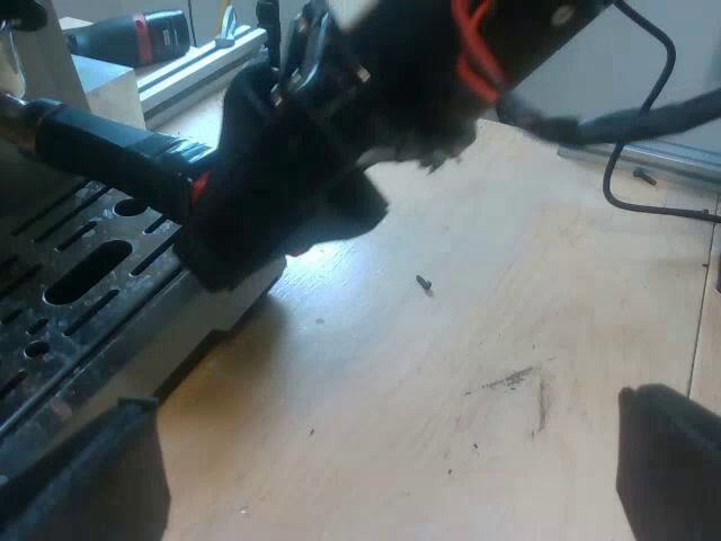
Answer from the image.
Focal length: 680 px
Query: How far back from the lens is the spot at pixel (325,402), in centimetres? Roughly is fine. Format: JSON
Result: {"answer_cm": 37}
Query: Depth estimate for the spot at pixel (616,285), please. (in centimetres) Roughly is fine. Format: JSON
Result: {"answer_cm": 47}
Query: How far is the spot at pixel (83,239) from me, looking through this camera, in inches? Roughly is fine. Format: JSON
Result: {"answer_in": 15}
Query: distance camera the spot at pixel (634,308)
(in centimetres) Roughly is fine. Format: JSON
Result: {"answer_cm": 45}
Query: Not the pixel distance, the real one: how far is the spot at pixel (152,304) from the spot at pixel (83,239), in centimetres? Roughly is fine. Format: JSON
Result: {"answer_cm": 7}
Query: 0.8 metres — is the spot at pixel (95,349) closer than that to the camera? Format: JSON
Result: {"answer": true}
